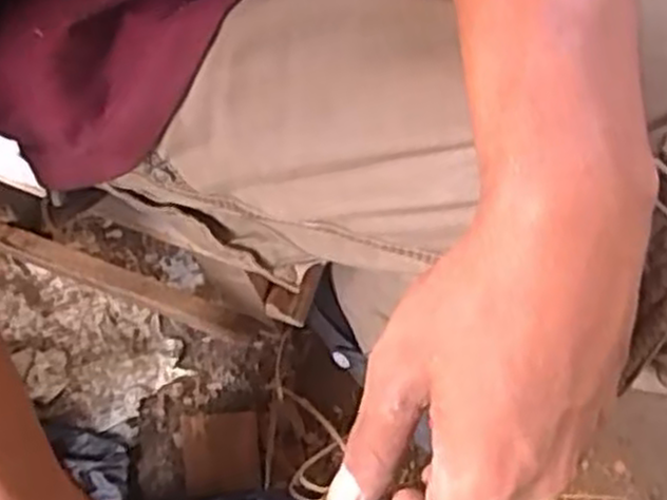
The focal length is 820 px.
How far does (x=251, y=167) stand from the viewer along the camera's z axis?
336 millimetres

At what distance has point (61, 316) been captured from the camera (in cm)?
68.8

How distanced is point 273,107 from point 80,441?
431 millimetres

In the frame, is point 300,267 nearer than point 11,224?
Yes

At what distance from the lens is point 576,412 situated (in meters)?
0.252

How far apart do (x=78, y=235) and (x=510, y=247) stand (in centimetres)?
54.1

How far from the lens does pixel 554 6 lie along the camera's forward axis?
0.810 feet

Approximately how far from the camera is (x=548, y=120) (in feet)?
0.789

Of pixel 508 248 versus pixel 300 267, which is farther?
pixel 300 267

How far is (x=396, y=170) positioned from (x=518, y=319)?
91mm

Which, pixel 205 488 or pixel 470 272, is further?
pixel 205 488

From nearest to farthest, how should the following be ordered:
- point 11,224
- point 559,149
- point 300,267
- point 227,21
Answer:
point 559,149 < point 227,21 < point 300,267 < point 11,224

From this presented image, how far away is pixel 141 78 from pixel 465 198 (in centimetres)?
13.7

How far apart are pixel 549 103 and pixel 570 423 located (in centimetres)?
9.7

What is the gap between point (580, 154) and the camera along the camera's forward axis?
238mm

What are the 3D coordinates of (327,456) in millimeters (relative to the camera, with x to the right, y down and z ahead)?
(-5, 166, 661)

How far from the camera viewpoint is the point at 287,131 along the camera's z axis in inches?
12.53

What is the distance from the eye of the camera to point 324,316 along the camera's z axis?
63.2 centimetres

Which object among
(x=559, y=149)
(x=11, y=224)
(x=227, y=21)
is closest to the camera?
(x=559, y=149)

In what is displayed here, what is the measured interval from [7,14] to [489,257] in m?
0.212

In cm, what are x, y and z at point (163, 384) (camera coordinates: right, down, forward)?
(-14.0, 11.1, 67.2)

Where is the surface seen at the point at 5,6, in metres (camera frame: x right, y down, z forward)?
(-0.129, -0.096, 0.319)

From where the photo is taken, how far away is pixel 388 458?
280mm
